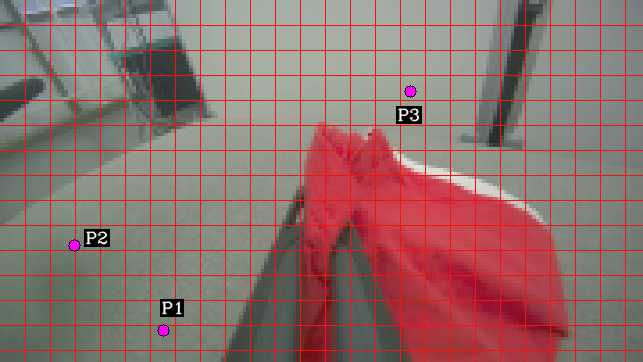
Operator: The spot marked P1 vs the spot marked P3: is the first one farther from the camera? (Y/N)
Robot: N.
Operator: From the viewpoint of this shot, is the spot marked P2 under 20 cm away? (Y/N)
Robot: N.
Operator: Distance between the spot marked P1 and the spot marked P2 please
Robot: About 19.0 cm apart.
